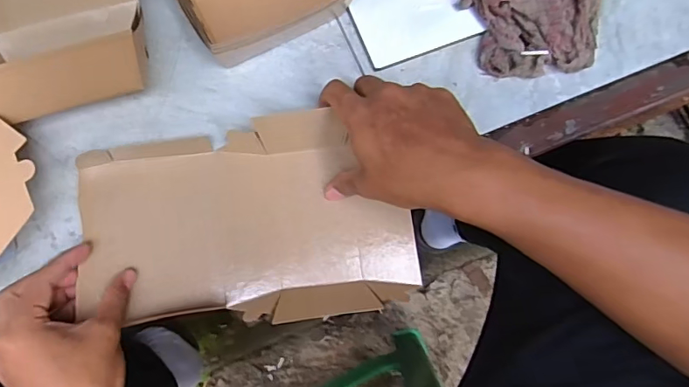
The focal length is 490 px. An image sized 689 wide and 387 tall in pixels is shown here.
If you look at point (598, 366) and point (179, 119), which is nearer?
point (598, 366)

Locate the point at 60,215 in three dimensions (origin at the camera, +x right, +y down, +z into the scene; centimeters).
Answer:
(-26.0, 2.0, 42.5)

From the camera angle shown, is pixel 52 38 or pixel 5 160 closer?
pixel 5 160

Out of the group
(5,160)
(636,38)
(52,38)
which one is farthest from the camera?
(636,38)

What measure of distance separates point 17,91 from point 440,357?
930 mm

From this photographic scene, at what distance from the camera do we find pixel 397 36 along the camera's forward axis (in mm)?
465

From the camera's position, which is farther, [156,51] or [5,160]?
[156,51]

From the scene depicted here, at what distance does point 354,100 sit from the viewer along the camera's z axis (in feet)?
1.27

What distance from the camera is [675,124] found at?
46.27 inches

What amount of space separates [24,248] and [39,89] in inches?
5.70

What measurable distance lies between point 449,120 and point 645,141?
0.14 m

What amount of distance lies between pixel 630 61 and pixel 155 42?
0.45 m

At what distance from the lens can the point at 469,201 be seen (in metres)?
0.33

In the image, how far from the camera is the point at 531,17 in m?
0.46

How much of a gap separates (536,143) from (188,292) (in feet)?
1.11

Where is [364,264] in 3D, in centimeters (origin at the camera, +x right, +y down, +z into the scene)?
(1.6, 6.2, 44.1)

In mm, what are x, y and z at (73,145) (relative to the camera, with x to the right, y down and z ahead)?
(-255, -45, 434)

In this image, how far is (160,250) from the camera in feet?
1.38

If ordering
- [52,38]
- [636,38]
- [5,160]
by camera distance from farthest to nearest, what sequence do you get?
[636,38], [52,38], [5,160]

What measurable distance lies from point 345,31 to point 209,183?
0.20 m

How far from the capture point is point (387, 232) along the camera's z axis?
1.459ft

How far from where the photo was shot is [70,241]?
16.63 inches

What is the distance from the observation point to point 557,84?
47.9 centimetres
